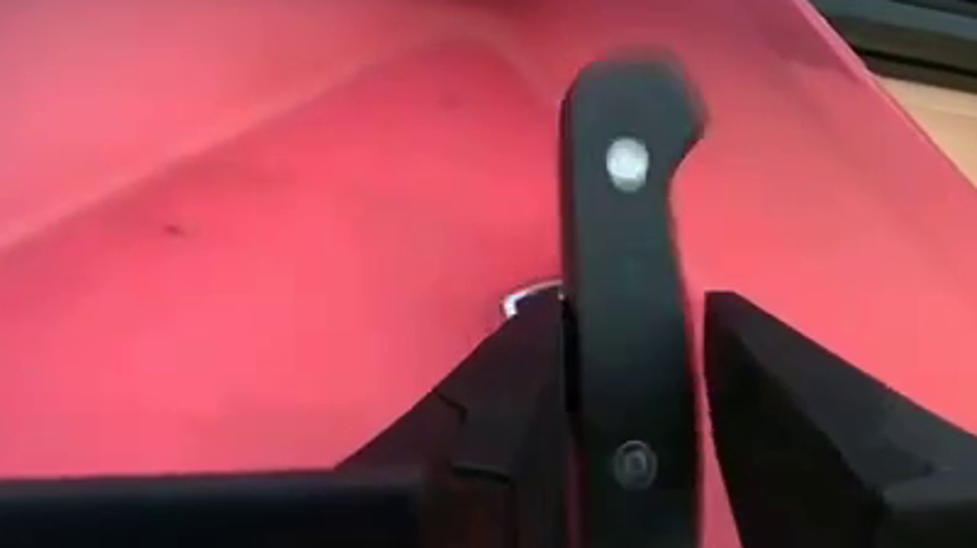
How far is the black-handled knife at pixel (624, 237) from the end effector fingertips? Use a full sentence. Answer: Measured from the fingertips, the black-handled knife at pixel (624, 237) is 0.019 m away.
